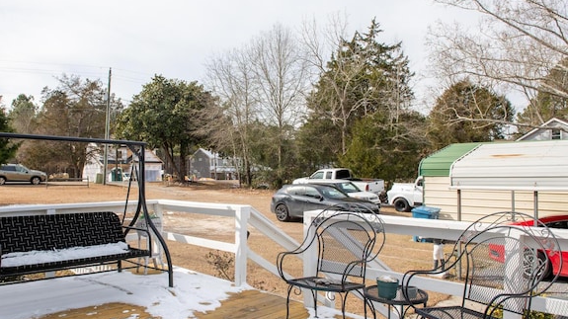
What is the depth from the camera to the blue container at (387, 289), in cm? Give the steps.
Edge pixels: (387, 276), (387, 300)
True span across the line of sight ≈ 14.7 cm
Apparent span = 300 - 276 = 24 px
Focal length ≈ 420 px
Depth = focal length × true span / apparent span = 420 × 14.7 / 24 = 257.2 cm
